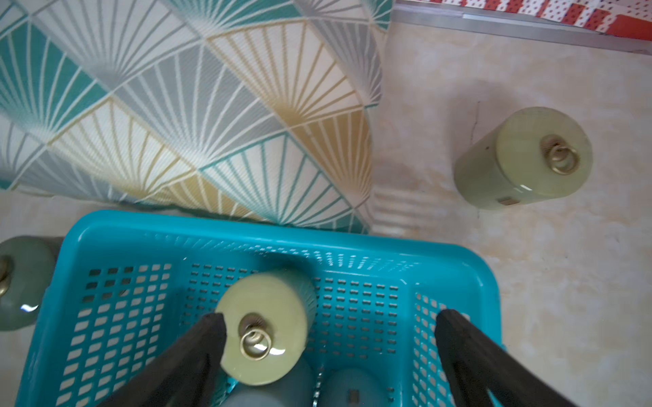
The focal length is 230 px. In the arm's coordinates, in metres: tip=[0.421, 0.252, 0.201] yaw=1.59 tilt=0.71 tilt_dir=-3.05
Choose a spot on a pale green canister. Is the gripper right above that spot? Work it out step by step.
Pale green canister: pixel (526, 158)
Going straight down, the gripper lands at: (337, 286)
Offset right in the image: about 0.169 m
Offset up in the image: about 0.110 m
Image right, in the arm's axes = (cos(yaw), sin(yaw)) = (cos(1.59), sin(1.59)) = (-0.019, 1.000)
Image up, in the arm's axes = (-sin(yaw), cos(yaw)) = (-1.000, -0.019)
Move = offset right * image right + offset up * image up = 0.169 * (-0.019, 1.000) + 0.110 * (-1.000, -0.019) = (-0.113, 0.167) m
Target = tip + move = (0.421, 0.252) + (-0.113, 0.167) = (0.308, 0.419) m
Distance to move = sqrt((-0.113)^2 + 0.167^2) = 0.202 m
Lined up (within 0.02 m)? 0.202 >= 0.02, so no
